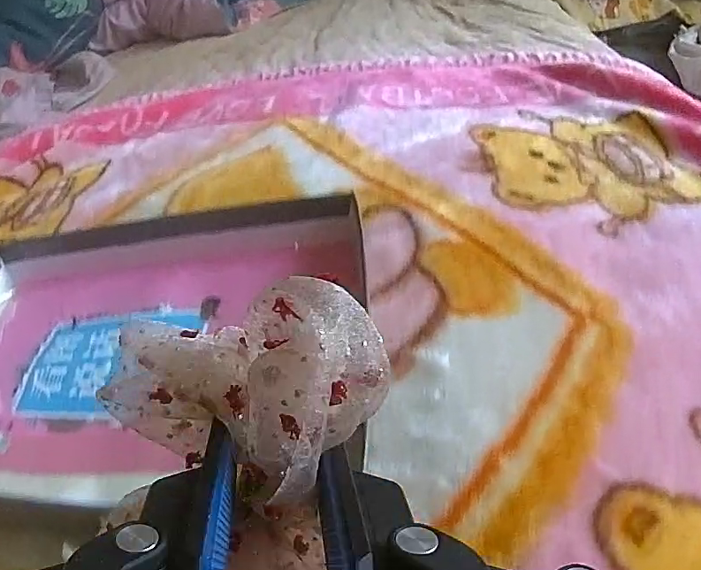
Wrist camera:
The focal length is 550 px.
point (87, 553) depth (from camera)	67mm
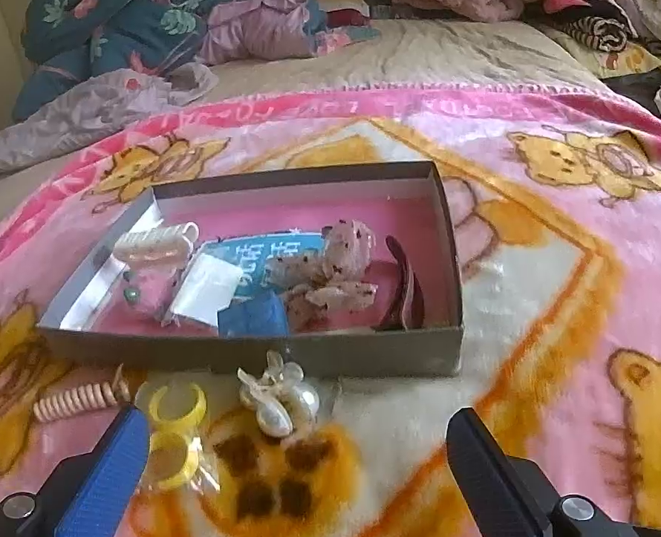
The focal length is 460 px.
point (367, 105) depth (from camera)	684mm
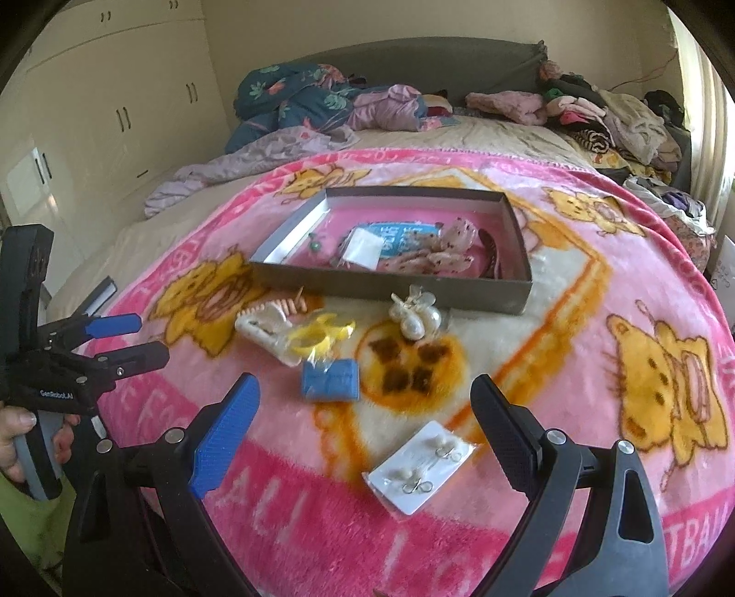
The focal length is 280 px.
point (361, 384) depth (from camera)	221mm
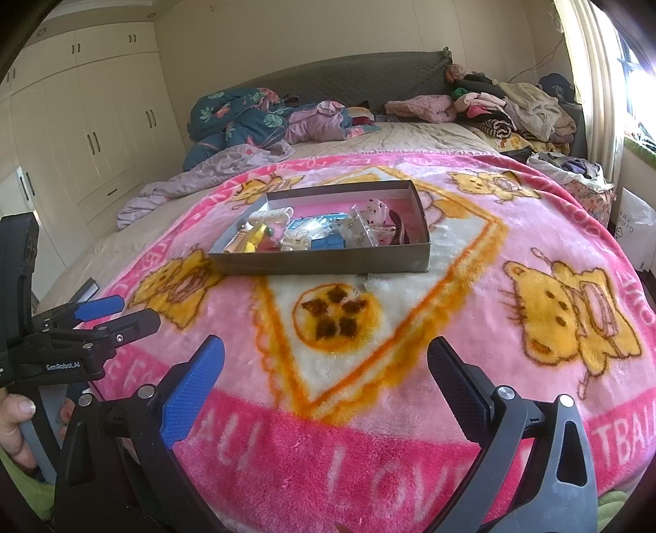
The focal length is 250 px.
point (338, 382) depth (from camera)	202mm
